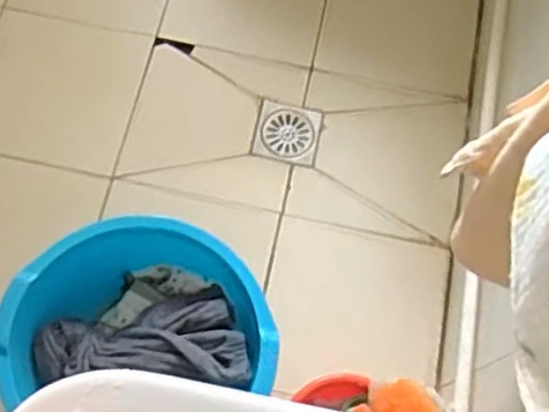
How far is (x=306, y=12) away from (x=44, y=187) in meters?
0.602

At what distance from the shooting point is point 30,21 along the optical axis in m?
1.402

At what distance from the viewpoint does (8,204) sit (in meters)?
1.273

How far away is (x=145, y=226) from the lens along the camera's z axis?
108.9 centimetres

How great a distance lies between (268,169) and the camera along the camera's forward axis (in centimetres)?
131.6

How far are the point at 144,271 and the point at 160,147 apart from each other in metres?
0.259

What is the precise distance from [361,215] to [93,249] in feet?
1.546

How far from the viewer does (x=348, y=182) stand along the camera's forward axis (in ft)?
4.336

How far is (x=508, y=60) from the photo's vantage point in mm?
1324

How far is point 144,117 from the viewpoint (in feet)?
4.377

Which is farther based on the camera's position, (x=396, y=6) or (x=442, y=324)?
(x=396, y=6)

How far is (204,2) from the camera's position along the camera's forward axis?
1455 mm

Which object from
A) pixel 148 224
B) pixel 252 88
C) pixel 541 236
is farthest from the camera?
pixel 252 88

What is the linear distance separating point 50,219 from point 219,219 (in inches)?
11.29

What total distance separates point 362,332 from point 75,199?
0.534 meters

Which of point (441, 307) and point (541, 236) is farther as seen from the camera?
point (441, 307)

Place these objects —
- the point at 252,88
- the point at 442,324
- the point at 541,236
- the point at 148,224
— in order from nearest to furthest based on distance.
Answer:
the point at 541,236 → the point at 148,224 → the point at 442,324 → the point at 252,88

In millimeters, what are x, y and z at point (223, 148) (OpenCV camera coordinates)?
(-91, -103, 1322)

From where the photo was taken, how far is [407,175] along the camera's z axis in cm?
132.4

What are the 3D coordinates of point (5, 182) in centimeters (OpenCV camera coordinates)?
(-46.8, -4.0, 128.8)

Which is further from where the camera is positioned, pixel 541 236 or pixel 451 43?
pixel 451 43

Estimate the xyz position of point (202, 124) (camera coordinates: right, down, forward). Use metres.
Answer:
(-0.130, -0.148, 1.339)

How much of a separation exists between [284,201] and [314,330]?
0.757ft
